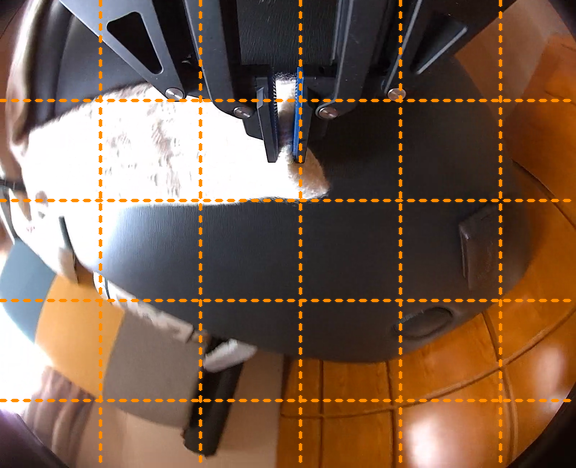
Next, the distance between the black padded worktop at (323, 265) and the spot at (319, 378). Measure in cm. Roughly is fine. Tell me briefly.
Around 98 cm.
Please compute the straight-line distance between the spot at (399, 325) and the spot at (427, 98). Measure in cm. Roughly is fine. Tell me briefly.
About 40 cm apart.
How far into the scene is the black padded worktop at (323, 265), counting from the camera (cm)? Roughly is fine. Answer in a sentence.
The black padded worktop at (323, 265) sits about 25 cm away.
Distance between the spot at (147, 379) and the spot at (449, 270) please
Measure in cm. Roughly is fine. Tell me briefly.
Just about 103 cm.
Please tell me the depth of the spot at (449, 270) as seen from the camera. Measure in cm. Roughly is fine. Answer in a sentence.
The depth is 25 cm.
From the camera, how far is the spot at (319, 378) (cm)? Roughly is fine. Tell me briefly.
Approximately 87 cm.
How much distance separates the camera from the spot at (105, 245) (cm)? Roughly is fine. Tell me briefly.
About 26 cm from the camera.
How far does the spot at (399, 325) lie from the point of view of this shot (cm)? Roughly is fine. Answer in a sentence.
It's about 36 cm away.
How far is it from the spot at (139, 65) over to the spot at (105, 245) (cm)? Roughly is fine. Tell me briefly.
Straight line: 34 cm.
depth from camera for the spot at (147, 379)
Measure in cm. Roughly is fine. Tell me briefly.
About 56 cm.
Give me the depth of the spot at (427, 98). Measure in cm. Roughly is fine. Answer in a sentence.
That's 13 cm.
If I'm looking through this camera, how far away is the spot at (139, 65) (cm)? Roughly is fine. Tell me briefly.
Roughly 4 cm.
